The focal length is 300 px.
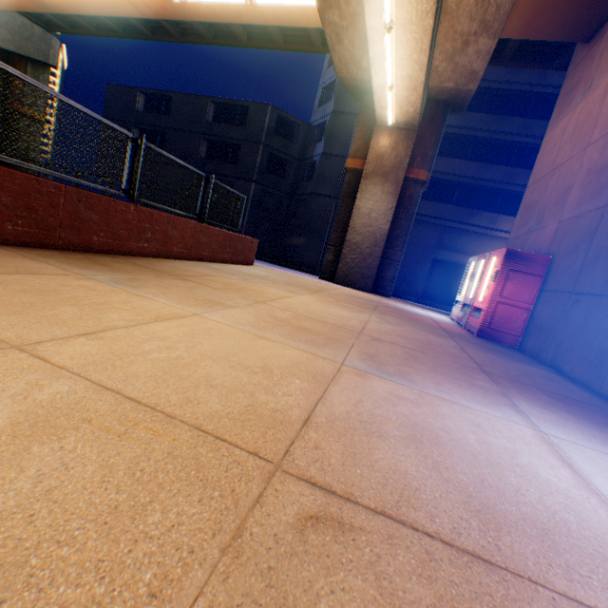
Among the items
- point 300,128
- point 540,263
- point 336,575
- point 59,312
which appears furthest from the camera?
point 300,128

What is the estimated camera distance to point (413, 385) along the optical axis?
2521mm

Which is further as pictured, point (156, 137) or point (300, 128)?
point (156, 137)

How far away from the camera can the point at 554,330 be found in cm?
539

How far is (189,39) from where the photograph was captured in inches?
562

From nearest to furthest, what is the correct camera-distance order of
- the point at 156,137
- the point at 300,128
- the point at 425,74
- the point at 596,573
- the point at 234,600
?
the point at 234,600 < the point at 596,573 < the point at 425,74 < the point at 300,128 < the point at 156,137

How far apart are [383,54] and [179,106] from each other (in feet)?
81.8

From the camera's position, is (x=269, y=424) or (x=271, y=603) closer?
(x=271, y=603)

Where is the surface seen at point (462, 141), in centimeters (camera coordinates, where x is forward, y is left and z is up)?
(2105, -1095, 1128)

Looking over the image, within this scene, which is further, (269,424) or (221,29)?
(221,29)

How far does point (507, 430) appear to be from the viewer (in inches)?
82.0

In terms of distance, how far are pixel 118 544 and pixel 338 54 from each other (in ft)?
38.4

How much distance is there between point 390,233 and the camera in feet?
39.0

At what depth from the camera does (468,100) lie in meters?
10.2

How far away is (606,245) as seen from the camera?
4.68 m

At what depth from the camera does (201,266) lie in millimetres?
6891

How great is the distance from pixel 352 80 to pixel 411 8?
171 inches

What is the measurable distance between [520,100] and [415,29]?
1907 cm

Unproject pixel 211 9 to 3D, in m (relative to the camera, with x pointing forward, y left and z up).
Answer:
(9.80, 2.99, 9.48)

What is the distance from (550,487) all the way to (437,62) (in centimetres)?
1053

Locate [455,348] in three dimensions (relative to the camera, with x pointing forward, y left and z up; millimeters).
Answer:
(4746, -2366, -690)

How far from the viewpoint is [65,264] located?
3.65 meters

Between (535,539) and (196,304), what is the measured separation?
3.14 metres
